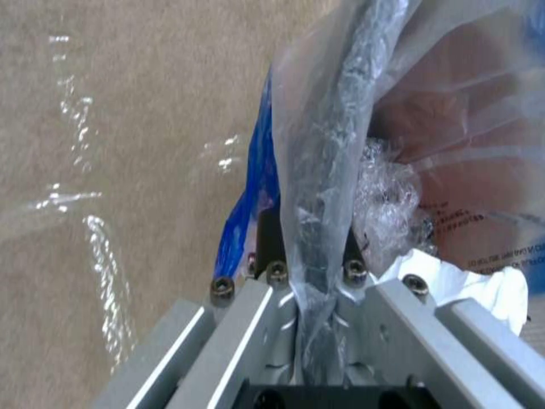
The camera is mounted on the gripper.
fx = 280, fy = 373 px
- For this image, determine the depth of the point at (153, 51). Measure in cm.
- It's roughly 42.6 cm from the lens.
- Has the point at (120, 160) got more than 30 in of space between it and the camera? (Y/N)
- N.
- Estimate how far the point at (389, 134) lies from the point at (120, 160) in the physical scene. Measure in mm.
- Roughly 355 mm.
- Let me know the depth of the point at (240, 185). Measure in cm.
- Maybe 44.3 cm.
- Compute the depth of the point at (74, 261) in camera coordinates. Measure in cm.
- Looks like 36.6 cm.
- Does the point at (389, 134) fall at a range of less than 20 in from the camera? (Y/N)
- Y.
